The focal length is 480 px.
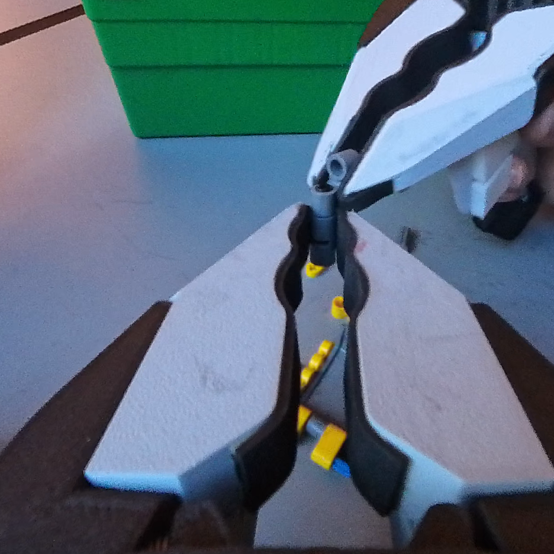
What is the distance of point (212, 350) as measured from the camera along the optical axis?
0.086 m

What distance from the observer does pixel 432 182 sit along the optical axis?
292 mm

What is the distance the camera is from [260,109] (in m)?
0.305

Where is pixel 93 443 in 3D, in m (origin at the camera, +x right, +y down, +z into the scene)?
(-0.026, 0.024, 0.073)

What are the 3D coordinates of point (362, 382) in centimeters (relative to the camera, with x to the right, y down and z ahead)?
(1.4, 1.7, 7.8)

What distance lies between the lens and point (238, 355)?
85mm

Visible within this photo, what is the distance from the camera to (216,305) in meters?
0.096

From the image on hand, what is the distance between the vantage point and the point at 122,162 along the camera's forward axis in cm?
30.1

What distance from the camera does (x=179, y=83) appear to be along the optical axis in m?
0.286

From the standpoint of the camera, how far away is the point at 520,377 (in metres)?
0.076

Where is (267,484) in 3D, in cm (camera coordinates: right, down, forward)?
(-0.1, 3.2, 7.6)

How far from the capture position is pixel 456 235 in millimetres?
261
